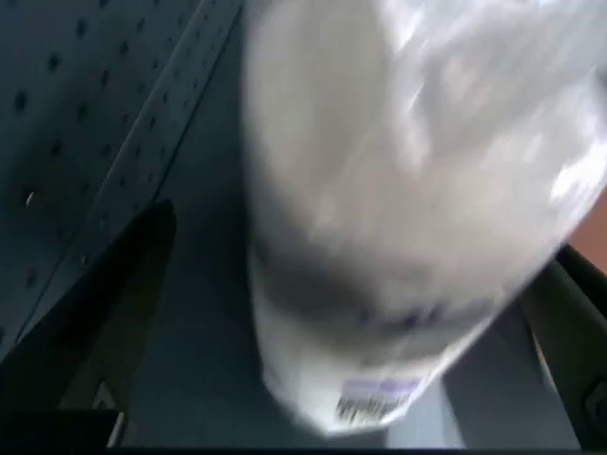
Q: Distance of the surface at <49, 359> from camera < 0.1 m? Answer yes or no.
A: Yes.
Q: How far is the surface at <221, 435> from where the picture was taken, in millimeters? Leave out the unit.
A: 186
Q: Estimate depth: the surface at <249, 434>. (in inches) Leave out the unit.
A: 7.4
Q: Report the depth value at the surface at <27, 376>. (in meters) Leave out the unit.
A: 0.068
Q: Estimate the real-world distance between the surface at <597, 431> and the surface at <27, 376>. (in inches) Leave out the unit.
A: 4.2
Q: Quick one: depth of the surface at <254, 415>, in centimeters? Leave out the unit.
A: 19.2
